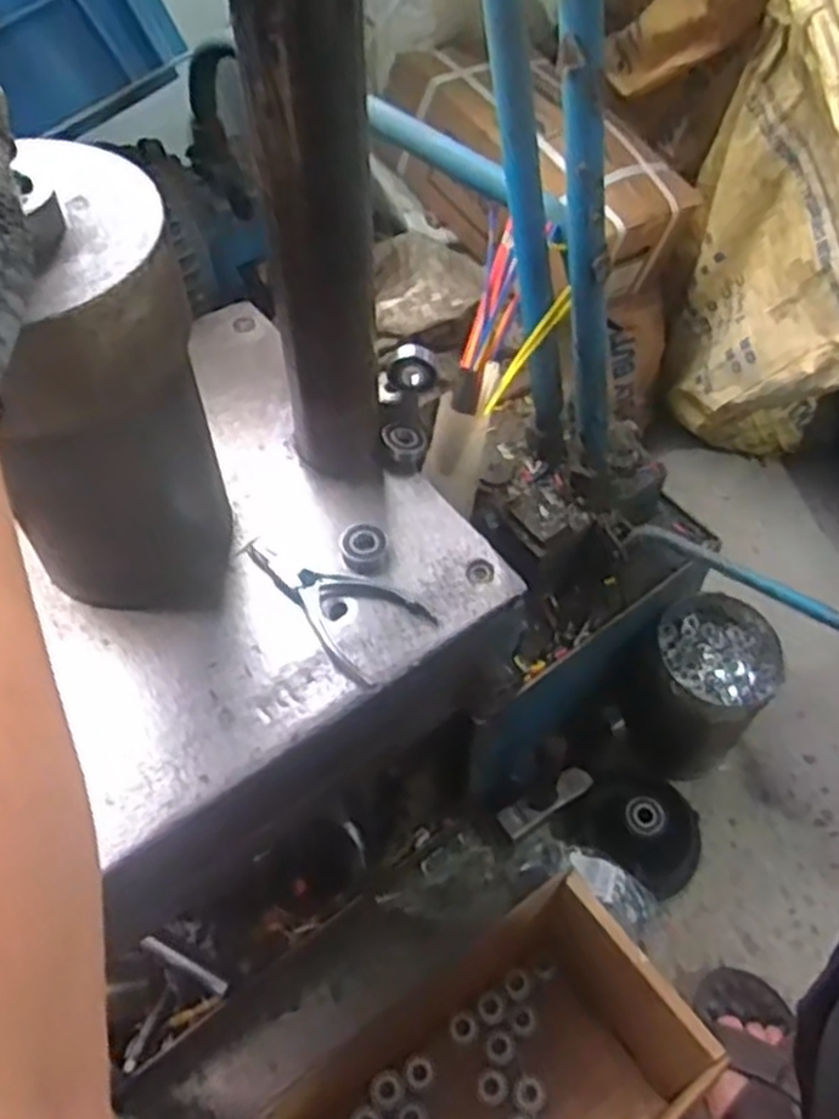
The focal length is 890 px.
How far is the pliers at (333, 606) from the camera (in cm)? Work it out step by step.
Edge pixels: (246, 543), (377, 684)
Physical size across the view: about 13.2 cm
Size in the image = sqrt((377 - 246)^2 + (684 - 543)^2) = 192 px
Depth = focal length * physical size / size in the image = 890 * 13.2 / 192 = 61.2 cm
